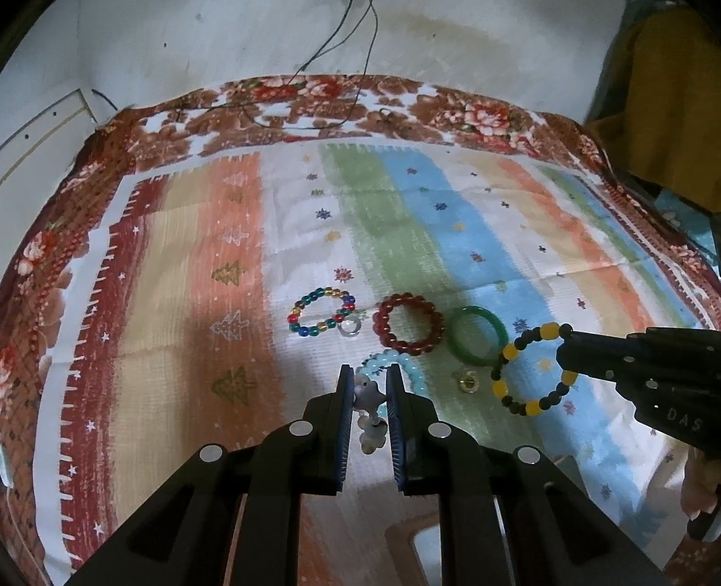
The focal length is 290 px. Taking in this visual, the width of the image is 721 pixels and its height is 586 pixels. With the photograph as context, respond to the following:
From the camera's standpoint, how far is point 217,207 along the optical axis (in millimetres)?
387

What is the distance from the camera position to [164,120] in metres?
0.554

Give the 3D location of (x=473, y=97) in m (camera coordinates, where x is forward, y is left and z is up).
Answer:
(0.781, -0.378, 0.673)

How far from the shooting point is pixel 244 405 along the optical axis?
0.223m

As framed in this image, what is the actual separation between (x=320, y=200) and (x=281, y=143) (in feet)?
0.769

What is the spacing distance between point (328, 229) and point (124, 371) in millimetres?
305

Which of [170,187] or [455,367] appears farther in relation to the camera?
[170,187]

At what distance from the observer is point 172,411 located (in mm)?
206

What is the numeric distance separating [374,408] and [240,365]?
18.1cm

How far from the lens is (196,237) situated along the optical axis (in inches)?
13.56

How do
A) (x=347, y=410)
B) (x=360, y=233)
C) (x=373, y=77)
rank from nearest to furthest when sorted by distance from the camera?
(x=347, y=410) → (x=360, y=233) → (x=373, y=77)

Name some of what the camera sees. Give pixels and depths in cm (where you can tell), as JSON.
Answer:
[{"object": "striped cloth", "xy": [459, 237], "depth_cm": 40.4}, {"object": "bracelet", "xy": [529, 365]}]

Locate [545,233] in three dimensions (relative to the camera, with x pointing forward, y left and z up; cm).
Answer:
(45.2, -33.9, 11.4)

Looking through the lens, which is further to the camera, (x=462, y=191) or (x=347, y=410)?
(x=462, y=191)

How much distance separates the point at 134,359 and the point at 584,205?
0.968 metres

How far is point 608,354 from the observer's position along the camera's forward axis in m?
0.114

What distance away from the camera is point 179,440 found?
0.190 metres

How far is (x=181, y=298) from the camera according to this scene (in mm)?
284
